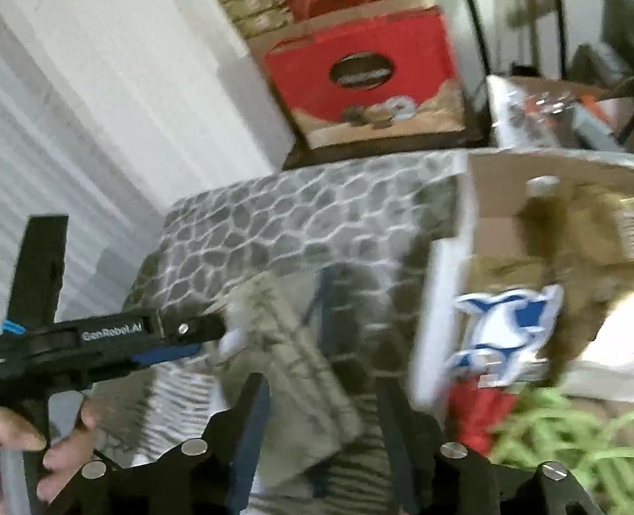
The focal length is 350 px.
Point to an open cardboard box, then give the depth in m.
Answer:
(438,314), 0.150 m

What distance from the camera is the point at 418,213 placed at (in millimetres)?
273

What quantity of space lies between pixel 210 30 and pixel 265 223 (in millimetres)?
504

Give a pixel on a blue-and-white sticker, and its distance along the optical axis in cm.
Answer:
(505, 331), 16.1 cm

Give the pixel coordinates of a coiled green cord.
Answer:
(606,460)

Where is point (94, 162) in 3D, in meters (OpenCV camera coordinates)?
(-0.312, -0.143, 0.404)

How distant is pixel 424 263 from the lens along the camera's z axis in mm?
244

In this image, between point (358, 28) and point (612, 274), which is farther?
point (358, 28)

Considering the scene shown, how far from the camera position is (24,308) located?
13.6 centimetres

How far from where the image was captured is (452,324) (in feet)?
0.52

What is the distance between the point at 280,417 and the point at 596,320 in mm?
197

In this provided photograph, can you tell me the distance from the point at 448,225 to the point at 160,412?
0.28 m

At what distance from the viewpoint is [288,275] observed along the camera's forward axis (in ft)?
0.95

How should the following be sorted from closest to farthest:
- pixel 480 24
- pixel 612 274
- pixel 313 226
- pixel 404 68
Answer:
pixel 612 274
pixel 313 226
pixel 404 68
pixel 480 24

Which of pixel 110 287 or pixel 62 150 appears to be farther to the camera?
pixel 110 287

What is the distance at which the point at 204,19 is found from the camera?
0.55 meters

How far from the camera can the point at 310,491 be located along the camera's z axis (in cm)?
17.4

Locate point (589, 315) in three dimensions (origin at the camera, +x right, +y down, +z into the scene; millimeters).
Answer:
(130, 24, 125)

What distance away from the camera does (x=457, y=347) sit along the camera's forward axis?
171 mm

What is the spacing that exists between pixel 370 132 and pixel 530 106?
32.9 centimetres

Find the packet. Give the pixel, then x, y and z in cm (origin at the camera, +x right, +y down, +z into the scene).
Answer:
(292,364), at (-1.8, 7.5, 23.4)
